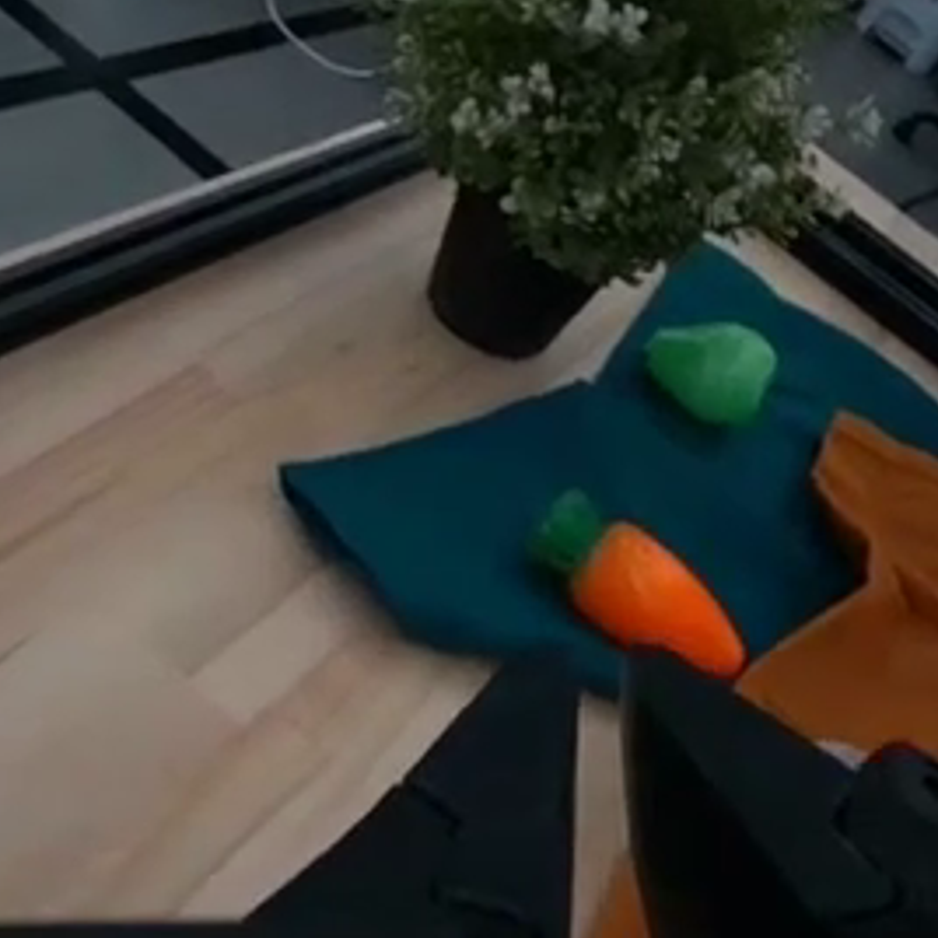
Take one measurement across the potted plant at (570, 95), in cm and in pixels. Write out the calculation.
True size: about 15.0 cm
Endpoints: (417, 137), (816, 30)
Apparent size = sqrt((816 - 417)^2 + (137 - 30)^2) = 413 px
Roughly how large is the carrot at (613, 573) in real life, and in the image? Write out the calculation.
True size: about 9.1 cm
Endpoints: (545, 519), (737, 672)
Apparent size = sqrt((737 - 545)^2 + (672 - 519)^2) = 246 px
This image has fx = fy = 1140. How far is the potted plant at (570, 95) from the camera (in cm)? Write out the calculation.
Depth = focal length * true size / apparent size = 1140 * 15.0 / 413 = 41.4 cm
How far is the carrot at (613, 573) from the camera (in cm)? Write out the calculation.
Depth = focal length * true size / apparent size = 1140 * 9.1 / 246 = 42.2 cm
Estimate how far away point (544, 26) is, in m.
0.39
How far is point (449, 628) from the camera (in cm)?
38.7
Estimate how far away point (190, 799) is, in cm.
32.2
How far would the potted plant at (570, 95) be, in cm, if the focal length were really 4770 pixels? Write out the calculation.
Depth = focal length * true size / apparent size = 4770 * 15.0 / 413 = 173.2 cm
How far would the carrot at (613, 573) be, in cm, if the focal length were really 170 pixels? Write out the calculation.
Depth = focal length * true size / apparent size = 170 * 9.1 / 246 = 6.3 cm
